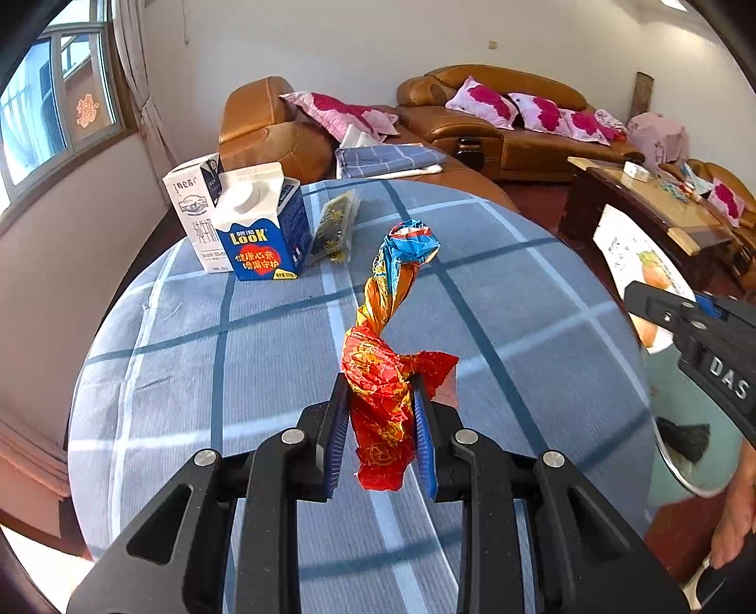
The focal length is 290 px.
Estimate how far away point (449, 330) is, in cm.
22.3
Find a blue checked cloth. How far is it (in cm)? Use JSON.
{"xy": [358, 163], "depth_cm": 94.8}
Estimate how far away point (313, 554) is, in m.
0.120
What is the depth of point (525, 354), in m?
0.198
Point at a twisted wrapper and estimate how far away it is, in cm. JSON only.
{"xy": [376, 371], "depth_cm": 11.1}
